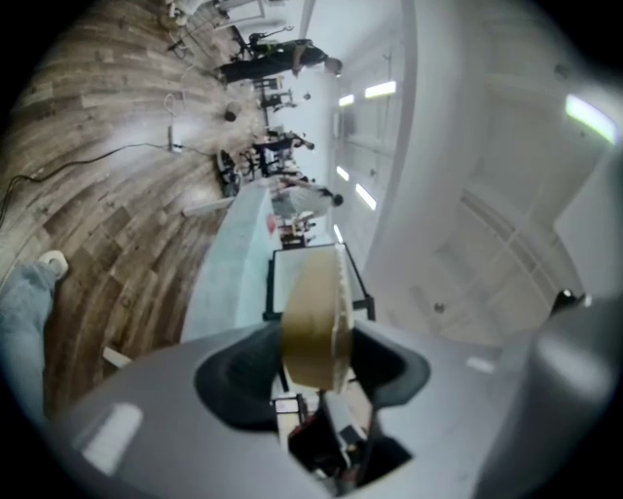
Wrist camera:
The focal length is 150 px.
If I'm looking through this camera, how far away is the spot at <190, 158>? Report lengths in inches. Its depth is about 37.9 in.
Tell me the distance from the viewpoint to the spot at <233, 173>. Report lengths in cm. Looks like 157.2 cm.
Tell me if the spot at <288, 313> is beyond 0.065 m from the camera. yep
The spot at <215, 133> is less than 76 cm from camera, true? nope
